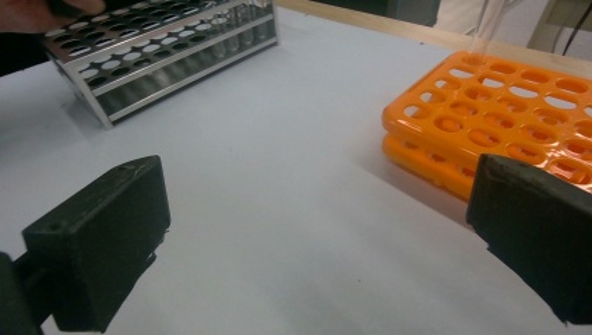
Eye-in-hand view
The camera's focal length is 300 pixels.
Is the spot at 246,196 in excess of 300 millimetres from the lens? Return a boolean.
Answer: false
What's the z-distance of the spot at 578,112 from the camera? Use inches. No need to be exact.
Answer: 8 inches
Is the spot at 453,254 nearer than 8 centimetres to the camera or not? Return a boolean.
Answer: false
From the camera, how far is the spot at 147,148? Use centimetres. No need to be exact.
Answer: 28 centimetres
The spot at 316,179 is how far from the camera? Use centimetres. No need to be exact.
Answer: 24 centimetres
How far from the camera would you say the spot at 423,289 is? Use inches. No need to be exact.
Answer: 7 inches
